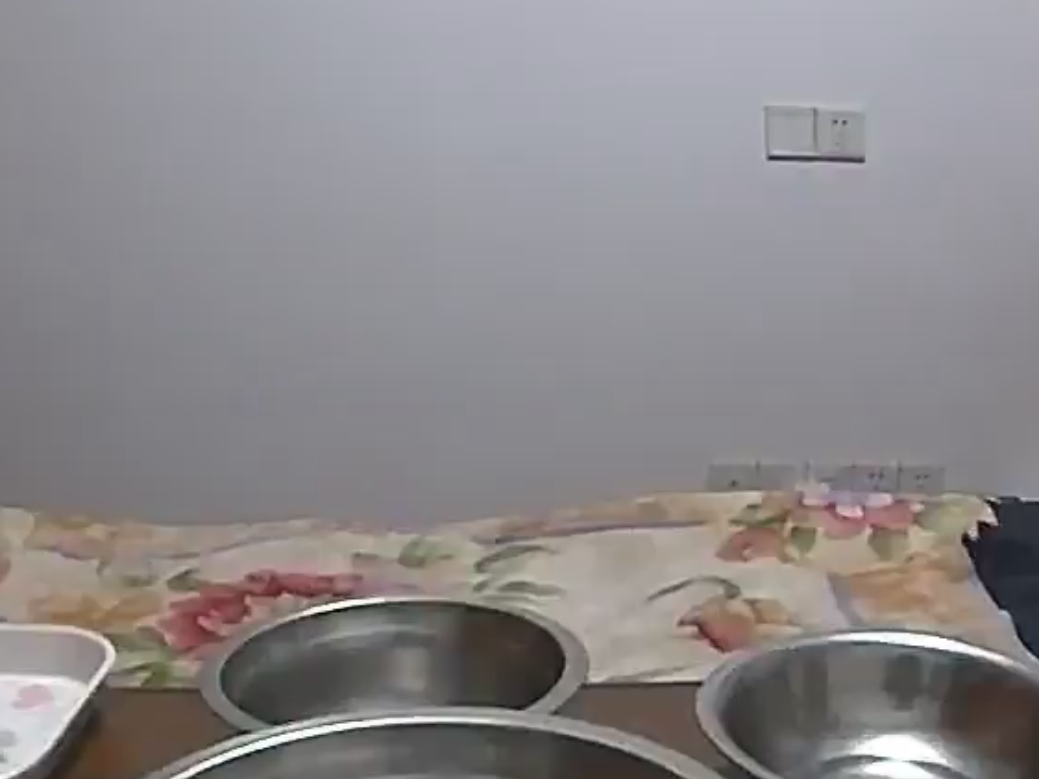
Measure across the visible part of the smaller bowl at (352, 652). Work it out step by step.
True size ≈ 13.1 cm
Edges: (201, 670), (581, 647)
Size in pixels = sqrt((581 - 201)^2 + (670 - 647)^2) = 381 px
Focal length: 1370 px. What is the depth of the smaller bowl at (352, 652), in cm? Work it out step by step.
Distance = focal length * true size / size in pixels = 1370 * 13.1 / 381 = 47.1 cm
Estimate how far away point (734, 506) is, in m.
1.579
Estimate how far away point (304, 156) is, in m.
2.236
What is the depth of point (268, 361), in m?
2.347
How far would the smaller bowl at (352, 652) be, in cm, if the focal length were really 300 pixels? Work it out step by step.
Distance = focal length * true size / size in pixels = 300 * 13.1 / 381 = 10.3 cm
